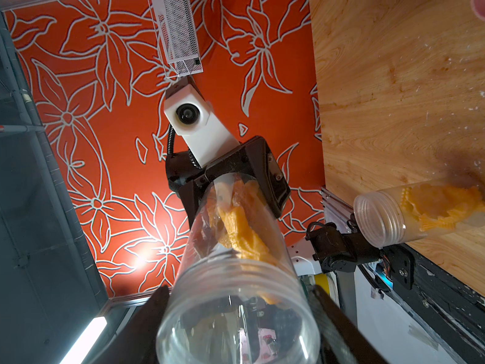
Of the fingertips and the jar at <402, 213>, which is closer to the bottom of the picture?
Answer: the fingertips
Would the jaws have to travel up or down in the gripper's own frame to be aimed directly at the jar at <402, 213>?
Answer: down
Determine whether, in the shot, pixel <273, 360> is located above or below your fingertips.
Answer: below
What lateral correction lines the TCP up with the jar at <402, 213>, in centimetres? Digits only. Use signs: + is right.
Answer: 18.9
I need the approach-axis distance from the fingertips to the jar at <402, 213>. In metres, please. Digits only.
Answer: 0.138
